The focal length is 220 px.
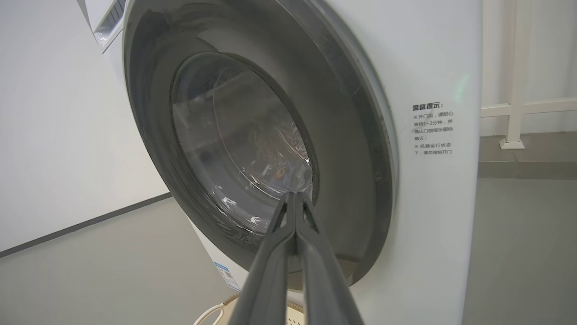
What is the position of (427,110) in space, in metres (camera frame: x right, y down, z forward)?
(0.108, -0.039, 0.168)

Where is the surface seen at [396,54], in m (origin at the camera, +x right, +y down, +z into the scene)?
(0.081, -0.080, 0.162)

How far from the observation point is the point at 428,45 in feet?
0.491

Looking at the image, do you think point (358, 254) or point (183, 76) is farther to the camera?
point (183, 76)

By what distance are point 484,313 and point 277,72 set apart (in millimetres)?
599

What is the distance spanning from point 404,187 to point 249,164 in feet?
0.899

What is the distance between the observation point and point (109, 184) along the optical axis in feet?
4.544

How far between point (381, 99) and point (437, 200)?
0.104m

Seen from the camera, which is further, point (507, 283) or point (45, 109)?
point (45, 109)

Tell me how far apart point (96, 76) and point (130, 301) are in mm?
1233

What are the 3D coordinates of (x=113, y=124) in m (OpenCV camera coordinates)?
(-1.076, -0.225, 1.331)

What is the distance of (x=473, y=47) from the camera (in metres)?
0.138

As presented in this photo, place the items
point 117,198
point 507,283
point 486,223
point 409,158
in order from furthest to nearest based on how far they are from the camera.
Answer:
point 117,198
point 486,223
point 507,283
point 409,158

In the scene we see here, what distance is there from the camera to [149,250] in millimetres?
965

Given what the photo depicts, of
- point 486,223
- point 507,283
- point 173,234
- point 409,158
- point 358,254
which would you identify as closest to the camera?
point 409,158

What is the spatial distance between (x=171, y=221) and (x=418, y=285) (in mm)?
1201

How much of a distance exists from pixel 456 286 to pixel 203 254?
2.736ft

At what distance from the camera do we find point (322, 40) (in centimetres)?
15.2

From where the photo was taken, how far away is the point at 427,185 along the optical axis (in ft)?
0.637

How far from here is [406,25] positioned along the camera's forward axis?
0.151 metres

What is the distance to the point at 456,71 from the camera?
0.148 metres

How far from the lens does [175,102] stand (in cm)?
36.5

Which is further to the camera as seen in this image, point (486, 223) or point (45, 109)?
point (45, 109)
